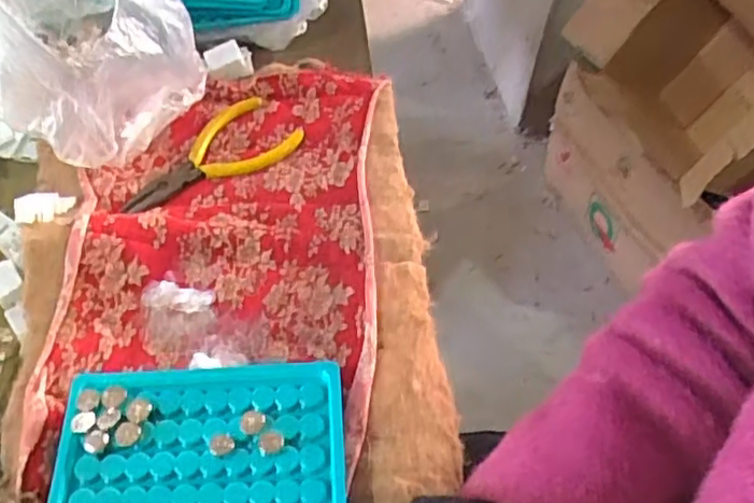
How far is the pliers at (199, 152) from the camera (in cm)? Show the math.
Opposite edges: (127, 213), (301, 127)
Actual size across the view ≈ 12.6 cm
Apparent size = √((301 − 127)² + (213 − 127)²) = 194 px
Focal length ≈ 700 px
Distance from the camera = focal length × actual size / apparent size = 700 × 12.6 / 194 = 45.5 cm
